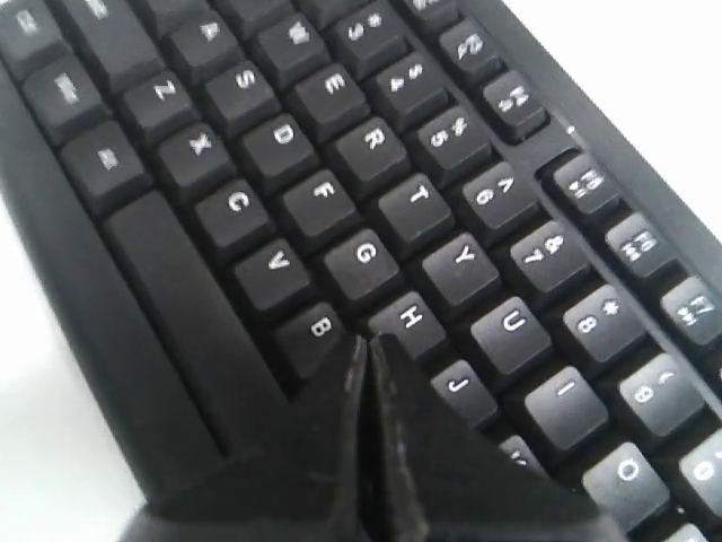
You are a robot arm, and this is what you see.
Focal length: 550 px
* **the keyboard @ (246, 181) offset from the fingertips along pointing direction:** 35 mm.
* **left or right from the fingertips to the keyboard:** Left.
* **wrist cam up-down from the gripper axis to the keyboard:** Up: 41 mm.
